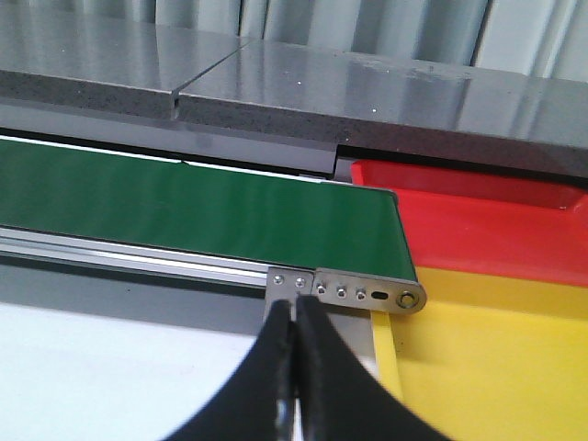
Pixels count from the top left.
<question>ok so the red tray at (478, 221) and the yellow tray at (488, 358), which one is further away from the camera in this shot
Answer in a sentence.</question>
<answer>The red tray is the more distant one.</answer>
<question>ok so the spot at (177, 282) and the spot at (89, 247), which one is further away from the camera in this shot
Answer in a sentence.</question>
<answer>The spot at (177, 282) is the more distant one.</answer>
<question>ok so the spot at (364, 182) and the spot at (60, 287), which one is further away from the camera in this shot
Answer in a sentence.</question>
<answer>The spot at (364, 182) is the more distant one.</answer>
<question>ok so the spot at (43, 367) and the spot at (39, 285), which one is further away from the camera in this shot
Answer in a sentence.</question>
<answer>The spot at (39, 285) is the more distant one.</answer>
<question>How long would a straight line from the red tray at (478, 221) to the yellow tray at (488, 358) be? Use millimeters. A rough figure will do. Tell me briefly.</question>
<answer>approx 252 millimetres</answer>
<question>Estimate the distance between the camera and the spot at (407, 351). Use millimeters. A rough figure will do. Tell me briefly.</question>
<answer>Around 355 millimetres.</answer>
<question>Estimate the distance that separates the spot at (39, 285) and the spot at (43, 367). Use millimeters. A rough figure will do. Tell me briefly.</question>
<answer>Around 94 millimetres, point to point.</answer>
<question>Calculate the distance from the spot at (89, 247) to the spot at (60, 287). Use millimeters. A rough figure will do. Tell me briefly.</question>
<answer>84 millimetres or so.</answer>
